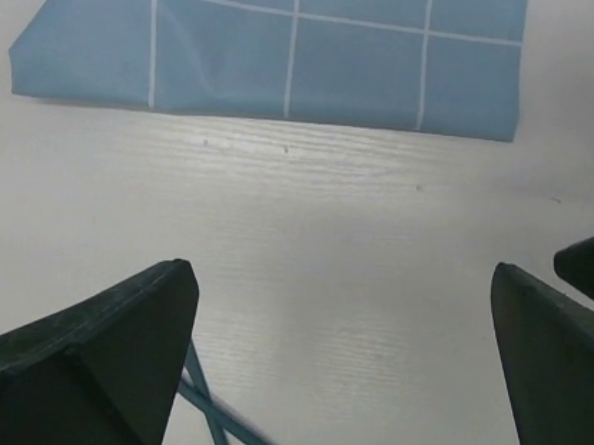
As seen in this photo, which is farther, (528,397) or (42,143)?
(42,143)

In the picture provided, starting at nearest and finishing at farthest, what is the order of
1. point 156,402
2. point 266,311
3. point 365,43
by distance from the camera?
point 156,402
point 365,43
point 266,311

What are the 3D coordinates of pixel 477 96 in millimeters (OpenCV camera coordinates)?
(114, -80, 343)

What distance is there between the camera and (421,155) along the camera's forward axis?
0.355 m

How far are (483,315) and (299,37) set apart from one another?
212mm

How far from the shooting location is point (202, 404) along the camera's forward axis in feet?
1.216

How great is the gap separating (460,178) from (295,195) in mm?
107

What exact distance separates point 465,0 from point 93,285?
0.301 meters

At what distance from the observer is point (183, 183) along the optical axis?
36.9 centimetres

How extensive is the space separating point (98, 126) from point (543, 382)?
1.087 feet

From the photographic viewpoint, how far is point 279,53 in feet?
1.123

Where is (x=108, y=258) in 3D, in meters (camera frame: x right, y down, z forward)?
(-0.120, 0.023, 0.375)

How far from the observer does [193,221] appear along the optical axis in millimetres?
370

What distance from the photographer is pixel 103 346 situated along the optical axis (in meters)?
0.101

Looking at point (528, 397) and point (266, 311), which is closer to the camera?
point (528, 397)

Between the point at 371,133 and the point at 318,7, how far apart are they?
0.277 ft

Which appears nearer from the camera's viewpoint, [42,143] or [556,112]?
[556,112]

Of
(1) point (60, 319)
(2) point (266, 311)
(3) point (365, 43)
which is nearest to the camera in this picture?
(1) point (60, 319)

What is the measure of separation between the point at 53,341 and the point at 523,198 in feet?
1.049

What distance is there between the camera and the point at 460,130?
345mm

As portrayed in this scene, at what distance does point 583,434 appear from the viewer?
0.276 ft

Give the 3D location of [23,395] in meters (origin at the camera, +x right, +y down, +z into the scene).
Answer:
(-0.036, 0.023, 0.079)

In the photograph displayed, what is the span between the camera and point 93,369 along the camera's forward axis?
0.098 m
